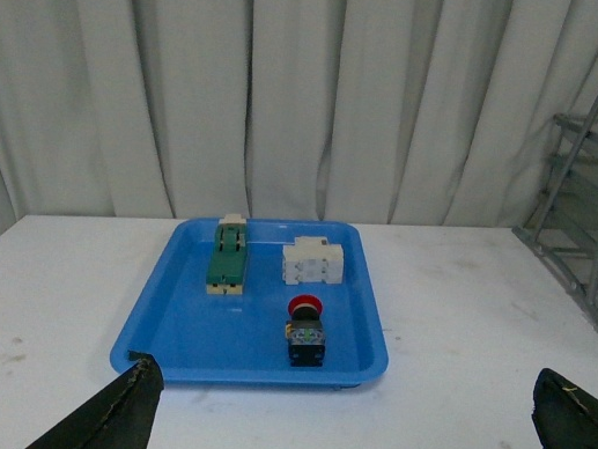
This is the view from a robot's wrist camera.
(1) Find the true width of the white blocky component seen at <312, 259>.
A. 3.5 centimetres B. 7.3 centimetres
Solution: B
